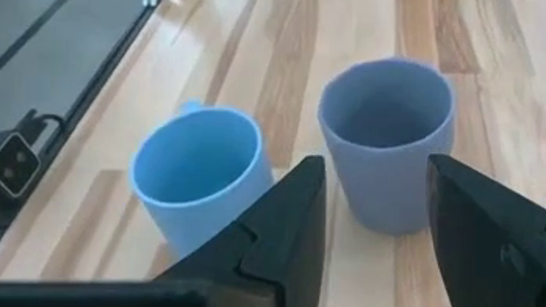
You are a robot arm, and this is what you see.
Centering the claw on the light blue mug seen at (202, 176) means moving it 0.11 m left and 0.14 m down.
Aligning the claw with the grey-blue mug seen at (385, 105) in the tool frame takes 0.03 m right and 0.09 m down.
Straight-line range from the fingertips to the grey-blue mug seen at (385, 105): 0.27 m.
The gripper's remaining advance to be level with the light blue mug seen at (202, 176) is 0.24 m.
